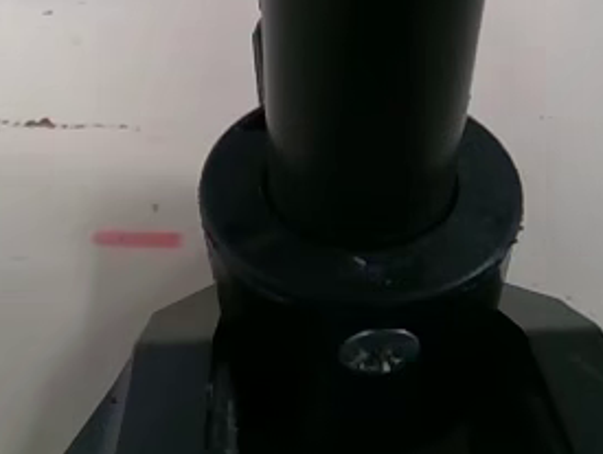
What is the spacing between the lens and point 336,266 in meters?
0.071

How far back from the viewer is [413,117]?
6.5 cm

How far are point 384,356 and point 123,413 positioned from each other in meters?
0.022

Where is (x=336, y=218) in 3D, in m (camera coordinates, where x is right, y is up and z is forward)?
(0.003, 0.001, 0.071)

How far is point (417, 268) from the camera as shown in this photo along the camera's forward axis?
0.231ft

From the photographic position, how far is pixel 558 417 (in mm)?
68

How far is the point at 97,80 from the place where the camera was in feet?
0.412

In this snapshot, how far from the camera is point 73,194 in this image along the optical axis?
0.111 meters

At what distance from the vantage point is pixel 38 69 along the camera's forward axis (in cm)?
12.7

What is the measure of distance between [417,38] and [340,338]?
1.00 inches

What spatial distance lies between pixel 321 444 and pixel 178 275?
3.0 cm

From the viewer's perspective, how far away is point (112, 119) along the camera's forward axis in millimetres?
121

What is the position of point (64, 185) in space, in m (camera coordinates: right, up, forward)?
(-0.031, 0.006, 0.112)

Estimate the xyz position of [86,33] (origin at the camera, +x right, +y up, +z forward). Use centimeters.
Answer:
(-3.3, 3.0, 13.2)

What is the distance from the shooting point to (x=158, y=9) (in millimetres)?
136
